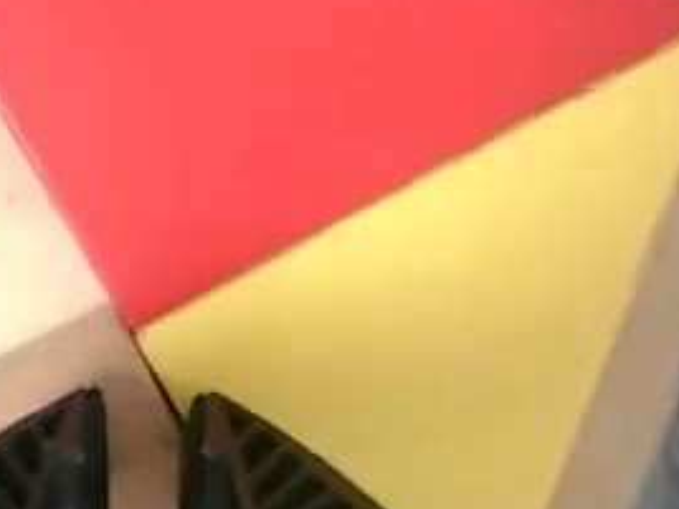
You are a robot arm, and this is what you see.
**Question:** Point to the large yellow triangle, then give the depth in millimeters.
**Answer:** (x=449, y=355), 120 mm

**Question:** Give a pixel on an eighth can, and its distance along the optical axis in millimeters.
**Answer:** I can't see the eighth can here.

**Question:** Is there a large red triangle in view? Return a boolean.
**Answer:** true

